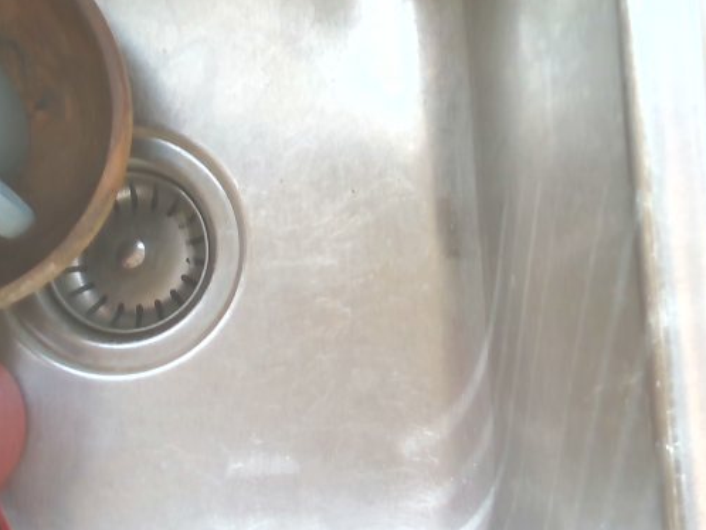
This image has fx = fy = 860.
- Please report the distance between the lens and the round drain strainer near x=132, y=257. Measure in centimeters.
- 40.0 cm
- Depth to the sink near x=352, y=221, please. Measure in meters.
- 0.404 m
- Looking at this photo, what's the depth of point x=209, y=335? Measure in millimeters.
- 396 mm
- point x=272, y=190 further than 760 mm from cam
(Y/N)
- N
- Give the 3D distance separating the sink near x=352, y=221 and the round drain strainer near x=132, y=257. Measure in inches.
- 4.1 in
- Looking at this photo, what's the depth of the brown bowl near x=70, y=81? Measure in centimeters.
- 38.5 cm
